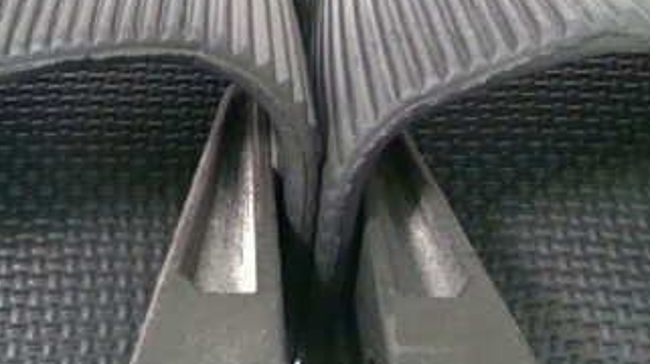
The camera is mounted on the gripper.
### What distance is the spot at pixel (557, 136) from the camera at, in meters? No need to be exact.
about 0.13 meters

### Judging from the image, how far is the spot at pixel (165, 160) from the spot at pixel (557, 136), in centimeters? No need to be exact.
about 7 centimeters

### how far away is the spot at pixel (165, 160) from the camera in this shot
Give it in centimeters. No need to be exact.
about 12 centimeters

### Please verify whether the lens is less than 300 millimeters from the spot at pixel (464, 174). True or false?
true

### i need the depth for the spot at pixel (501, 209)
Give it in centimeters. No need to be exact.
about 12 centimeters

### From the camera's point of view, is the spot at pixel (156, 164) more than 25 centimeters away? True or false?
false

